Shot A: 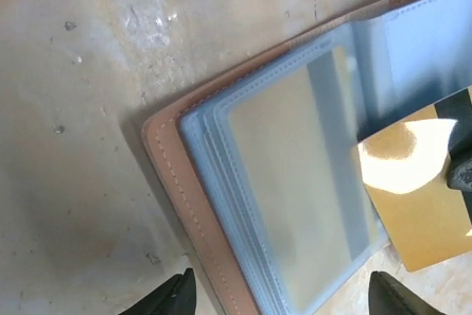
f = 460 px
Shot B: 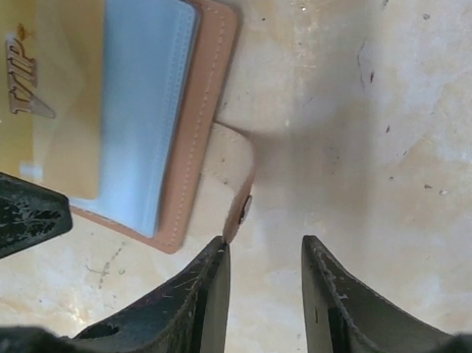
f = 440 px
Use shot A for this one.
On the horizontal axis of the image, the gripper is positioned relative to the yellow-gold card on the left.
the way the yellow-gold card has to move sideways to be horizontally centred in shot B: right.
